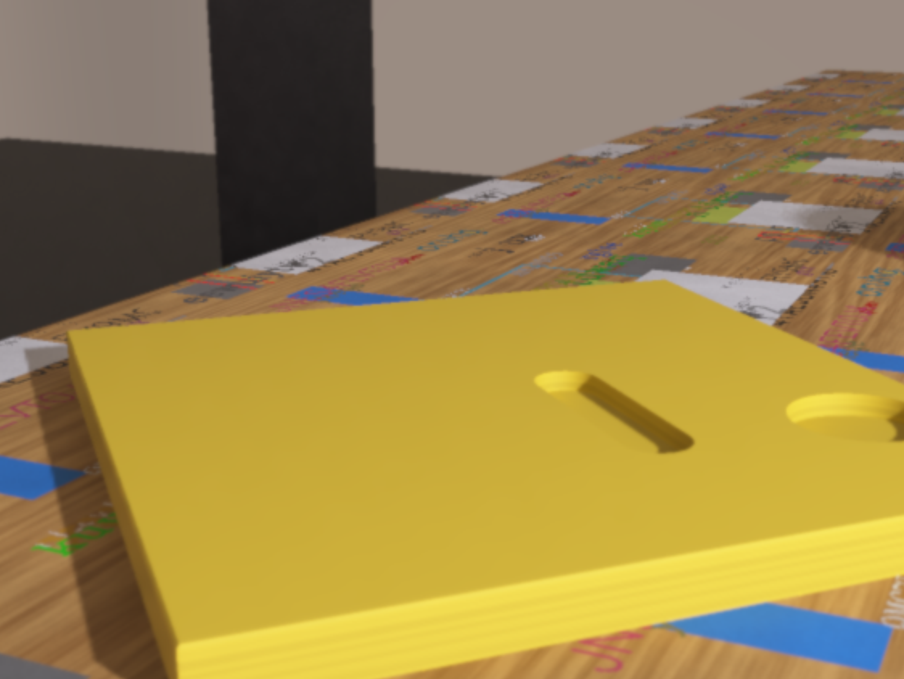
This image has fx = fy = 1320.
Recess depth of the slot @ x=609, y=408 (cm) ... 0.5 cm
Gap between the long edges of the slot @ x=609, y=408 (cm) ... 1.6 cm
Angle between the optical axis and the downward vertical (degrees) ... 74°
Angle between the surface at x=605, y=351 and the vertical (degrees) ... 90°
